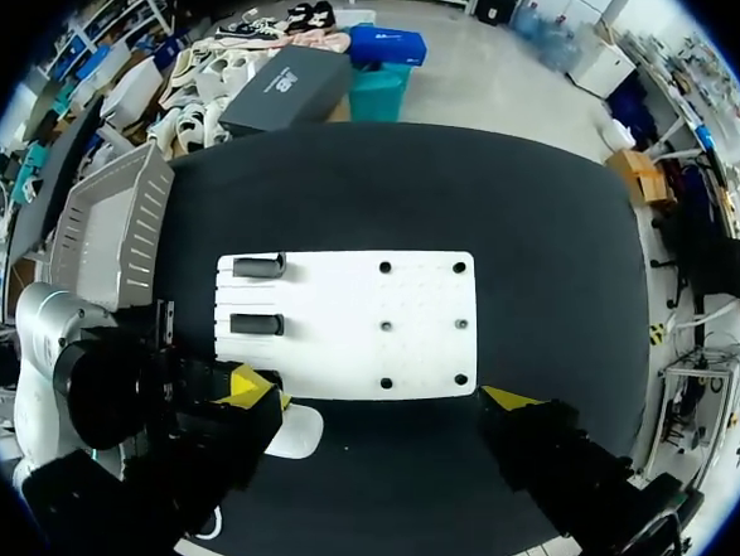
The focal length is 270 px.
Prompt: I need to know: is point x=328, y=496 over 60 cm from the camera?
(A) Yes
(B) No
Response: B

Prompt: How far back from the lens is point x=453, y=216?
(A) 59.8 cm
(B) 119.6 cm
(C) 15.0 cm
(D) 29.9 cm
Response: D

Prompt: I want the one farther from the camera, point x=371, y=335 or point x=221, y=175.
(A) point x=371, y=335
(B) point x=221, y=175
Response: B

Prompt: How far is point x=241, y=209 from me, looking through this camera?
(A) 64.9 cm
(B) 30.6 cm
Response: B

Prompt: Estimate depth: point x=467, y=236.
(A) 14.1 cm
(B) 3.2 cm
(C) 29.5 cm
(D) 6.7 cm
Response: C

